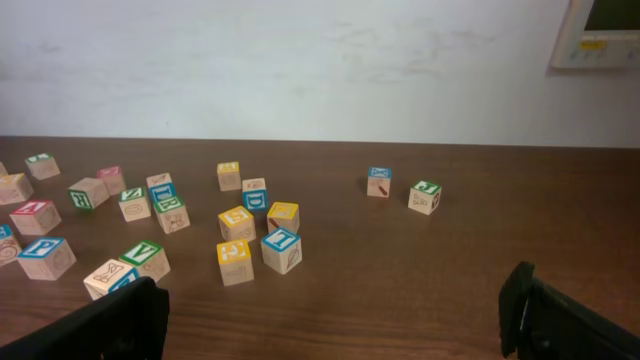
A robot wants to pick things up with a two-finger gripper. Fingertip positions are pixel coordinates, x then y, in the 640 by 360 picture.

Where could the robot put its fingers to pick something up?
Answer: [[146, 226], [191, 207]]

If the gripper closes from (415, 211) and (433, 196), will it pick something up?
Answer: Yes

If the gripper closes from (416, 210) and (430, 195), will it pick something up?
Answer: Yes

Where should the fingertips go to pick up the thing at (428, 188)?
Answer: [[407, 196], [441, 210]]

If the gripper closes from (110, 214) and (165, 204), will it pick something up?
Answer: Yes

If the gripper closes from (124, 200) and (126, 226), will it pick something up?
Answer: Yes

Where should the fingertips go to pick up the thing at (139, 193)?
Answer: [[117, 213], [159, 205]]

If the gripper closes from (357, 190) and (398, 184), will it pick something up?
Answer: Yes

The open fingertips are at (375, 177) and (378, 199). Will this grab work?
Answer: Yes

